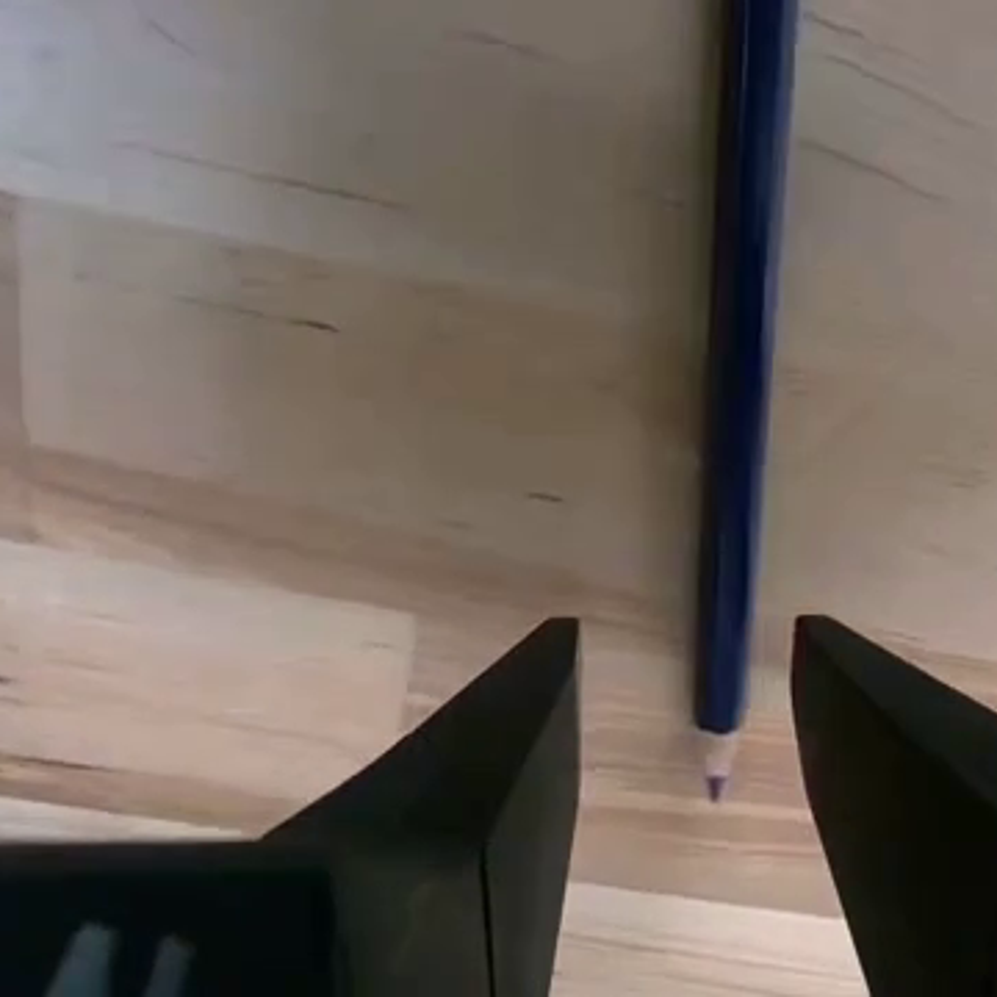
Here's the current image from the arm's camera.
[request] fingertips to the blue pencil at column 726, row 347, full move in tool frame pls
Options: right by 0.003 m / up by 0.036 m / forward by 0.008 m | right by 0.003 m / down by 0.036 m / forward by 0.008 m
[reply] right by 0.003 m / up by 0.036 m / forward by 0.008 m
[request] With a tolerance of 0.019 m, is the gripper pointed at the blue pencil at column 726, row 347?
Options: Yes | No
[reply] No
